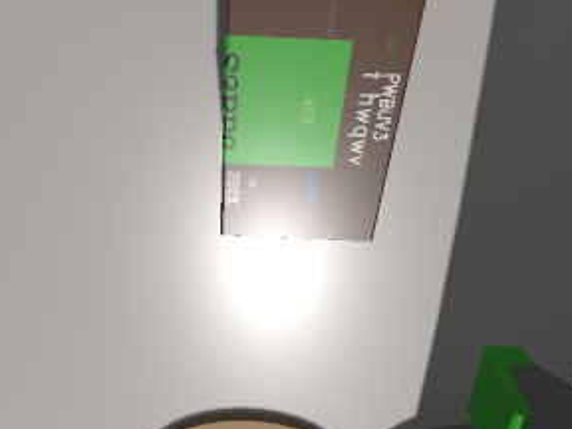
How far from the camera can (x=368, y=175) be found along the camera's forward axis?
0.522 ft

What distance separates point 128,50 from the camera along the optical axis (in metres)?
0.173

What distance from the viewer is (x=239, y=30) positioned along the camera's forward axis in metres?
0.135

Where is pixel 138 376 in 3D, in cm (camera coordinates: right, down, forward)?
(-5.8, 6.4, 26.2)

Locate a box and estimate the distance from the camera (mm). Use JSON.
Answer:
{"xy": [316, 58], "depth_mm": 139}

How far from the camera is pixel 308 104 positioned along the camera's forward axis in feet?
0.480

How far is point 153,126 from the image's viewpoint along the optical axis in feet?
0.618

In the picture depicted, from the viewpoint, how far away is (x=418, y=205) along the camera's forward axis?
210 millimetres

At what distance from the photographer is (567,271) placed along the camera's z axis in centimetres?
23.1

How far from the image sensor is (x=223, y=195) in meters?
0.162

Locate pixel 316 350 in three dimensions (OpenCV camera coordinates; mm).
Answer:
(11, 51, 254)
